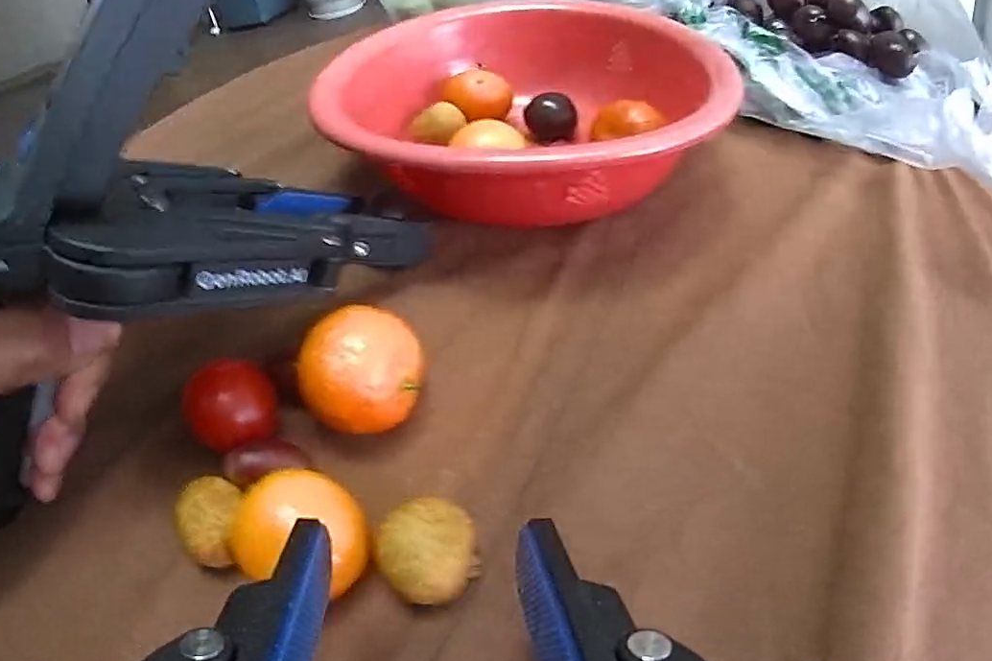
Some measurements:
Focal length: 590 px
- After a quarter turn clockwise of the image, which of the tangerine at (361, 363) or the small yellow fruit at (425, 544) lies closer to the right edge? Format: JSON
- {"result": "the tangerine"}
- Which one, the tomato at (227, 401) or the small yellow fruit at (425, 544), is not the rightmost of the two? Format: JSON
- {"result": "the tomato"}
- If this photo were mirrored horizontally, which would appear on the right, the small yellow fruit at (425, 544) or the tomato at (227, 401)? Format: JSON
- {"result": "the tomato"}
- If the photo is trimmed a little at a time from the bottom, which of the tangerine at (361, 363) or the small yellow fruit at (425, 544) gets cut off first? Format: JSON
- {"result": "the small yellow fruit"}
